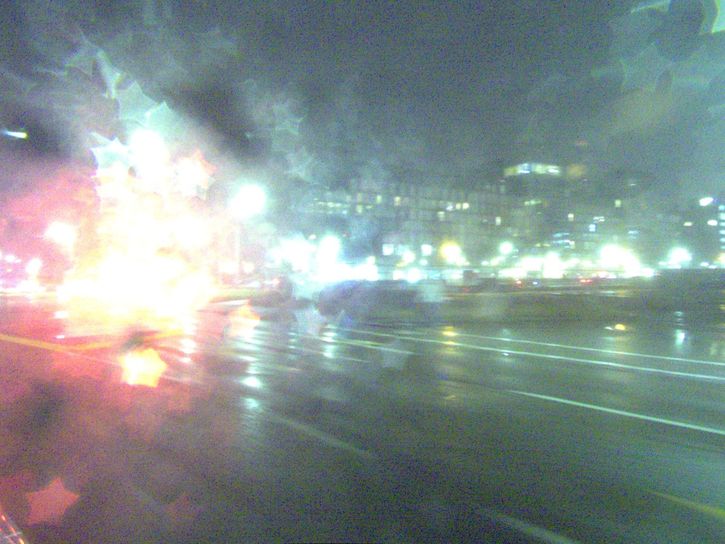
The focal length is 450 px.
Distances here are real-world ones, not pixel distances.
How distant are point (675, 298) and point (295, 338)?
25366 mm

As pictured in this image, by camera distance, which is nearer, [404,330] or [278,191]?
[404,330]

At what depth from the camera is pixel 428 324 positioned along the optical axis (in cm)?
1589

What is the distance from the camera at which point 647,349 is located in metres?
10.4

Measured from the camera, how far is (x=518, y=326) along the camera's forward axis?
17.4 metres

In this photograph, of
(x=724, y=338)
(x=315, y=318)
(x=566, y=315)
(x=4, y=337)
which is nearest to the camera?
(x=4, y=337)

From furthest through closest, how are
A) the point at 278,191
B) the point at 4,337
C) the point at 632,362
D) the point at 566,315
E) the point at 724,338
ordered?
the point at 278,191 → the point at 566,315 → the point at 724,338 → the point at 4,337 → the point at 632,362

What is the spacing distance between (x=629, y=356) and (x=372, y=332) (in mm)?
6476

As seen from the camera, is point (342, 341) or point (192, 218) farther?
point (192, 218)

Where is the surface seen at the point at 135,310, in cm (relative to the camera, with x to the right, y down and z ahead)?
(-564, 93, 1089)

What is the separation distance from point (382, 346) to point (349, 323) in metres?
4.92

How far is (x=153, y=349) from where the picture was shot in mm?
11284

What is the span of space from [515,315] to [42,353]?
15.0 metres

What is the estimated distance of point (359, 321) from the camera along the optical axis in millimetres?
16092

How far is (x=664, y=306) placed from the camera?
25835 millimetres

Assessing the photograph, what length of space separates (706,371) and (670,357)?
157 centimetres

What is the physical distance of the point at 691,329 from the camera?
608 inches

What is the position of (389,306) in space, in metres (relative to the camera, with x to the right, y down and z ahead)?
(1.20, 1.48, 20.34)

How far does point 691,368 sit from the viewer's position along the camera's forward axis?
27.1ft

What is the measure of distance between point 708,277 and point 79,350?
7171cm

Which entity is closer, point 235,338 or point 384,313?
point 235,338

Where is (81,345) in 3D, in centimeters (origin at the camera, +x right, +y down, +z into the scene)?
(-599, 153, 930)

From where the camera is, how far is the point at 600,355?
31.3ft
